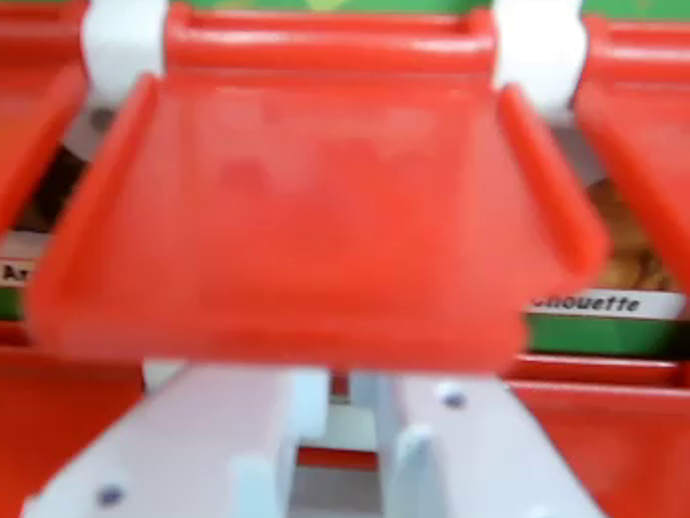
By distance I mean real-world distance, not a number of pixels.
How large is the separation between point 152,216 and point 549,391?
5.8 cm

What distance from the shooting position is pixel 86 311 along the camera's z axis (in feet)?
0.10

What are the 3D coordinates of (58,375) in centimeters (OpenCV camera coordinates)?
(-3.4, 1.4, 8.0)

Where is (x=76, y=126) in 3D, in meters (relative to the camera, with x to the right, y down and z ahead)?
(-0.025, -0.012, 0.062)

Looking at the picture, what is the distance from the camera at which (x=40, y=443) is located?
0.235 feet

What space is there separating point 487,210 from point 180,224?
18 mm

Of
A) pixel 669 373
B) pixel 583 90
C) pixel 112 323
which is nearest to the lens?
pixel 112 323

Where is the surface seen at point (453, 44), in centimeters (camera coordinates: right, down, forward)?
(0.8, -1.7, 5.4)

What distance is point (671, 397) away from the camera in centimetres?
8.2

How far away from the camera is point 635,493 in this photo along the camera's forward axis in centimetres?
7.4

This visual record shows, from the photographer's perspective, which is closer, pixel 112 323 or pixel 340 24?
pixel 112 323

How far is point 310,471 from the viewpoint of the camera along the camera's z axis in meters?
0.10

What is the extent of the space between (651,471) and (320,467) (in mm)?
41

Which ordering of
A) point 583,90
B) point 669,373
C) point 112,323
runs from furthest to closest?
point 669,373
point 583,90
point 112,323

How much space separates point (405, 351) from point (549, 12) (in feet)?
0.12

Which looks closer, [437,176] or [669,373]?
[437,176]

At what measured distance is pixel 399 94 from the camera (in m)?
0.05

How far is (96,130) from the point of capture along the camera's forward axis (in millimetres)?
62

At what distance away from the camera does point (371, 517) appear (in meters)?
0.10

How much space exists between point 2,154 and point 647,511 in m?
0.07

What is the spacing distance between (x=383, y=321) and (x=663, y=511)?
0.05m

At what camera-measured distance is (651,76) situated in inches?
2.17

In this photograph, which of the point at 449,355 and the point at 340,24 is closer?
the point at 449,355
